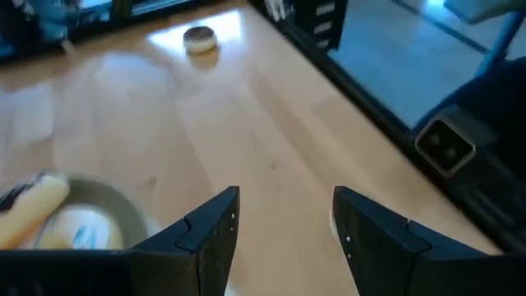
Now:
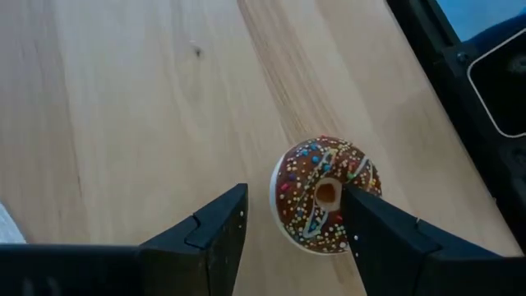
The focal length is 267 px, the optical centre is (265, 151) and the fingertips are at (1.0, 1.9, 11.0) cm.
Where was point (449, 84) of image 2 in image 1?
[409, 152]
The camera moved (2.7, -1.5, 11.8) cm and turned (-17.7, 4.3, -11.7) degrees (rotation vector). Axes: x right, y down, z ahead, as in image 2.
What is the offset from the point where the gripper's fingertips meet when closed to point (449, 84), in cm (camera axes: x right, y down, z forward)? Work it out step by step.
Match in image 1: (409, 152)
Lens distortion: small
With the camera's turn undone = (409, 152) rotated by (17.7, -4.3, 11.7) degrees = (393, 97)
Parallax in x = 393 − 449 = -56 px
Pixels from centre = 393 − 265 = 128 px
Depth = (focal length × move right − pixels from centre × move ahead) ÷ parallax = (267 × 2.7 − 128 × 11.8) ÷ (-56) = (720.9 − 1510.4) ÷ (-56) = -789.5 ÷ (-56) = 14.1 cm
Right of the camera = (x − centre x) × depth ÷ focal length = (449 − 265) × 14.1 ÷ 267 = 9.7 cm
Down from the camera = (y − centre y) × depth ÷ focal length = (84 − 151) × 14.1 ÷ 267 = -3.5 cm
From the fingertips = (right, down, depth) − fingertips = (9.7, -3.5, 14.1) − (1.0, 1.9, 11.0) = (8.7, -5.4, 3.1) cm
Between the fingers? no
